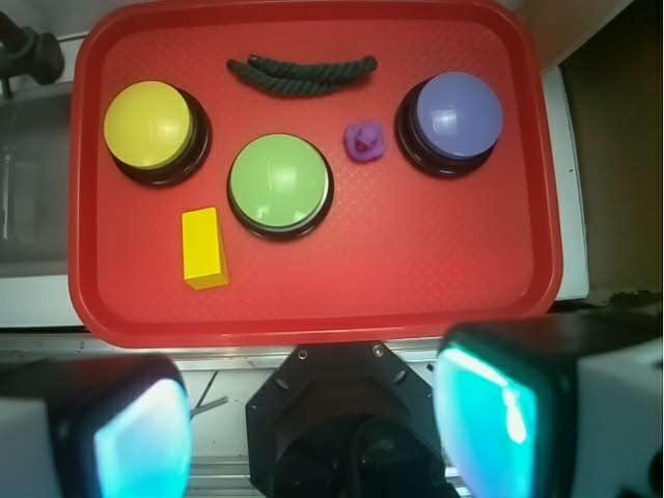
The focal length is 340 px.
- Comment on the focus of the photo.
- The tray and its contents are fairly clear, while the gripper fingertips in the foreground are blurry.
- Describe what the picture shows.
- A red tray holds three round buttons, a yellow block, a dark green rope and a small purple toy, with a gripper's glowing fingertips at the bottom of the view.
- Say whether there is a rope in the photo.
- Yes, there is.
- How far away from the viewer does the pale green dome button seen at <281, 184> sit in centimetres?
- Somewhere near 25.7 cm.
